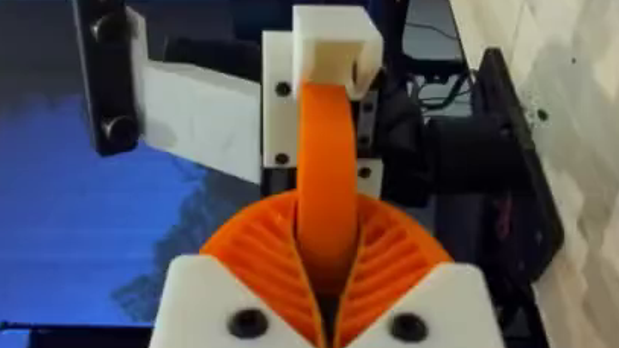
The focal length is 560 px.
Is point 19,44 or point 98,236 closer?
point 98,236

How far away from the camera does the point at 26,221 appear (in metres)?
2.597

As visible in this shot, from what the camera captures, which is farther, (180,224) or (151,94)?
(180,224)

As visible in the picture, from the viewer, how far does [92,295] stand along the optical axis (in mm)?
2424

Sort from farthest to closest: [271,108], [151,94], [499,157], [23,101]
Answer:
[23,101] > [499,157] > [151,94] > [271,108]

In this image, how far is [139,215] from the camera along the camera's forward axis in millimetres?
2629

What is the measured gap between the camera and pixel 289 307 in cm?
15.5

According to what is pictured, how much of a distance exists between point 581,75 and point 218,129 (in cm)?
22.5

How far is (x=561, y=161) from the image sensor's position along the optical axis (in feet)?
1.213

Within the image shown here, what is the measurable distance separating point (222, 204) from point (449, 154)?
232.6 centimetres

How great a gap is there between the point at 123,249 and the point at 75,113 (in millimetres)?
870

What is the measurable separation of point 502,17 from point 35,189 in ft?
8.771

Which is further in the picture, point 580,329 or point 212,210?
point 212,210

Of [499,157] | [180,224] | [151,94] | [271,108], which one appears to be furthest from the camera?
[180,224]

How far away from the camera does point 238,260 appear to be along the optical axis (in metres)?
0.166

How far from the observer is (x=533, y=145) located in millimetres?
410

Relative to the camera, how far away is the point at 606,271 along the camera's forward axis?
0.317 meters

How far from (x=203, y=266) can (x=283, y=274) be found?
2.4cm

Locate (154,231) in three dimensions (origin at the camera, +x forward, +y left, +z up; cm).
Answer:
(258.9, 71.9, -26.9)

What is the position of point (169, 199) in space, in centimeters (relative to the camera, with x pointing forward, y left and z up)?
(267.9, 67.2, -12.4)

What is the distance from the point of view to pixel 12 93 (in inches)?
118.28

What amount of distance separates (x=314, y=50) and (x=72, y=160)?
2809 mm

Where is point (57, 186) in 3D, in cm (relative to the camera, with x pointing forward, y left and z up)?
(270.3, 122.1, -5.9)
